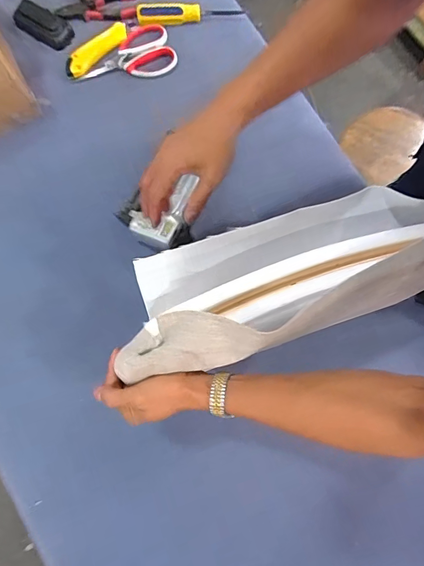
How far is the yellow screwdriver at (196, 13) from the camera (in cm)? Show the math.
Edge pixels: (135, 13), (245, 13)
True span across the view ≈ 20.0 cm
Apparent span = 245 − 135 = 110 px
Focal length ≈ 370 px
Distance = focal length × true span ÷ apparent span = 370 × 20.0 ÷ 110 = 67.3 cm
